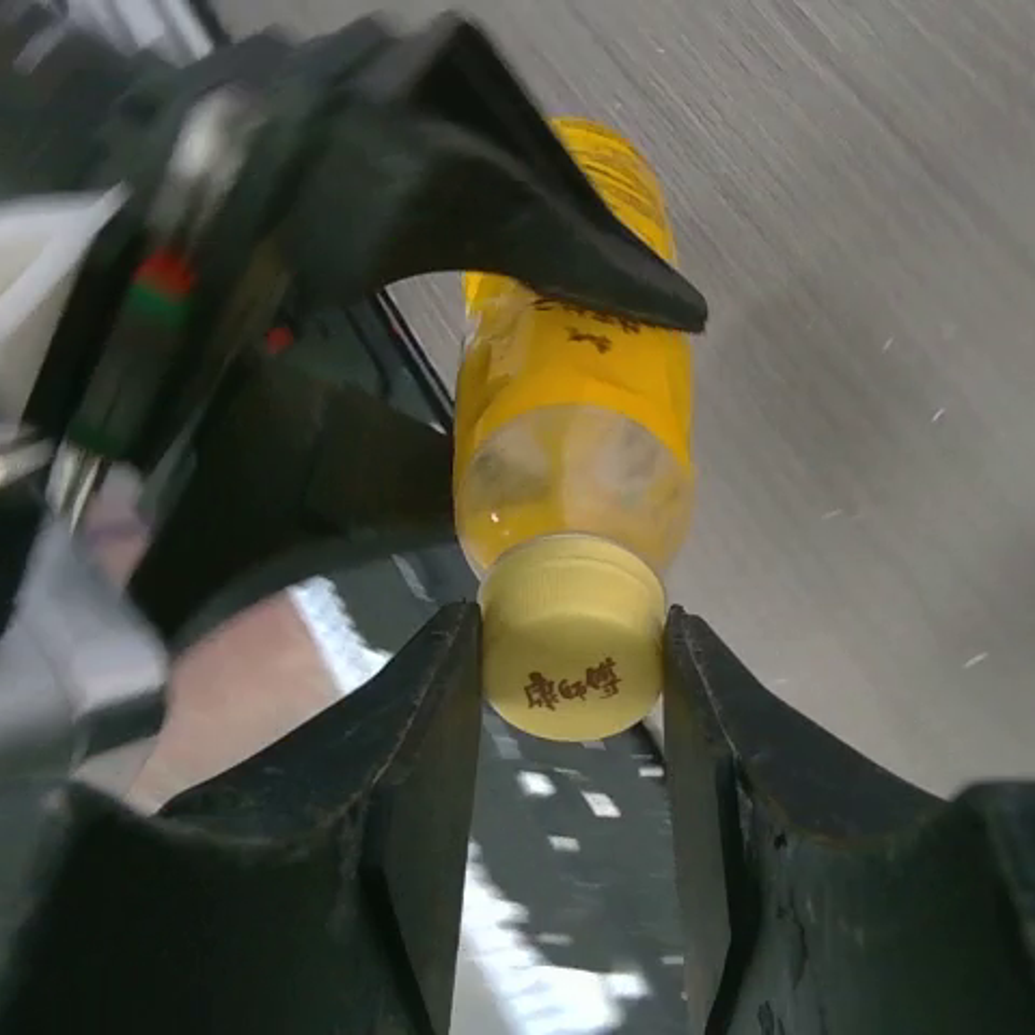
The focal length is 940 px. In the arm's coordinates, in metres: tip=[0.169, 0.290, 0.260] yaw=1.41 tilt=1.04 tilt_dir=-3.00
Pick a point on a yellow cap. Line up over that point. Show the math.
Yellow cap: pixel (570, 594)
Going straight down, the gripper lands at: (572, 625)
Error right in the picture ≈ 0.004 m
Error up in the picture ≈ 0.005 m
Picture right, in the arm's axes = (cos(yaw), sin(yaw)) = (cos(1.41), sin(1.41)) = (0.160, 0.987)
Picture up, in the arm's axes = (-sin(yaw), cos(yaw)) = (-0.987, 0.160)
Move = error right * picture right + error up * picture up = 0.004 * (0.160, 0.987) + 0.005 * (-0.987, 0.160) = (-0.004, 0.005) m
Target = tip + move = (0.169, 0.290) + (-0.004, 0.005) = (0.165, 0.295) m
Length of the move = sqrt((-0.004)^2 + 0.005^2) = 0.006 m
Already lined up (within 0.02 m)? 0.006 < 0.02, so yes
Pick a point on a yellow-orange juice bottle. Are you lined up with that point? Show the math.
Yellow-orange juice bottle: pixel (570, 430)
Going straight down, the gripper lands at: (572, 625)
Error right in the picture ≈ -0.008 m
Error up in the picture ≈ 0.034 m
Picture right, in the arm's axes = (cos(yaw), sin(yaw)) = (cos(1.41), sin(1.41)) = (0.160, 0.987)
Picture up, in the arm's axes = (-sin(yaw), cos(yaw)) = (-0.987, 0.160)
Move = error right * picture right + error up * picture up = -0.008 * (0.160, 0.987) + 0.034 * (-0.987, 0.160) = (-0.035, -0.002) m
Target = tip + move = (0.169, 0.290) + (-0.035, -0.002) = (0.134, 0.288) m
Length of the move = sqrt((-0.035)^2 + (-0.002)^2) = 0.035 m
Lined up (within 0.02 m)? 0.035 >= 0.02, so no
